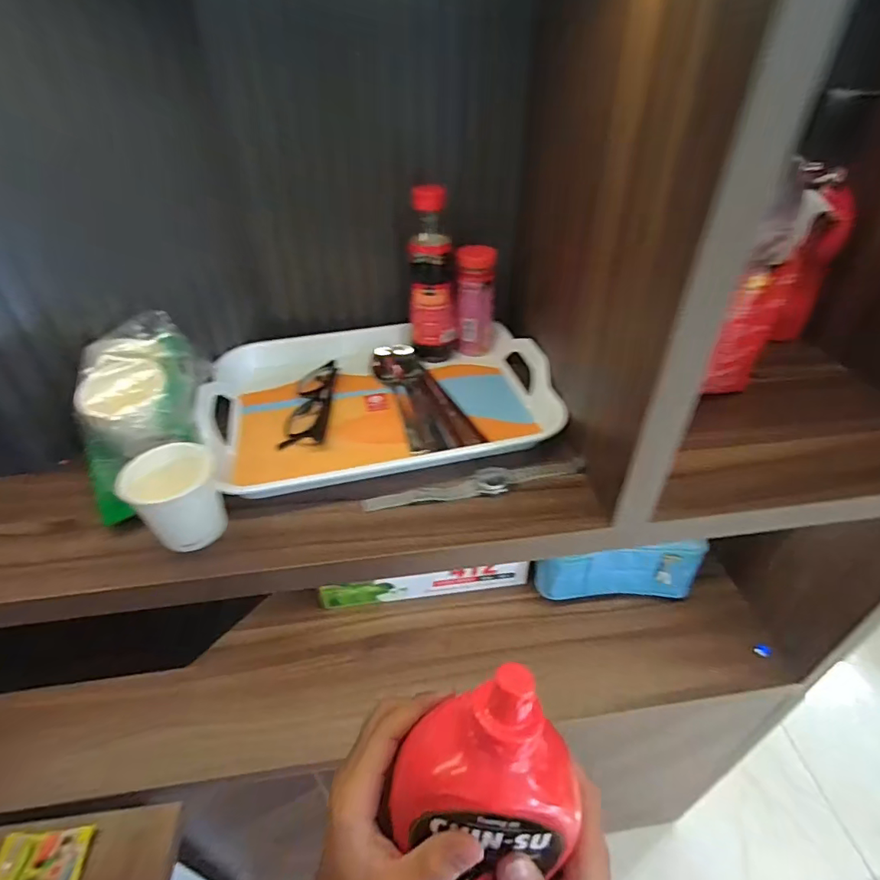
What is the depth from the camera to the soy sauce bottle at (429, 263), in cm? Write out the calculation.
Edges: (430, 184), (433, 362)
Actual size across the view ~ 20.9 cm
Size in the image = sqrt((433 - 430)**2 + (362 - 184)**2) = 178 px
Focal length ~ 500 px
Distance = focal length * actual size / size in the image = 500 * 20.9 / 178 = 58.7 cm
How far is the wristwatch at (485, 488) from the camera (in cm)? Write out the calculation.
Edges: (365, 499), (583, 470)
Actual size across the view ~ 20.8 cm
Size in the image = sqrt((583 - 365)**2 + (499 - 470)**2) = 220 px
Distance = focal length * actual size / size in the image = 500 * 20.8 / 220 = 47.3 cm
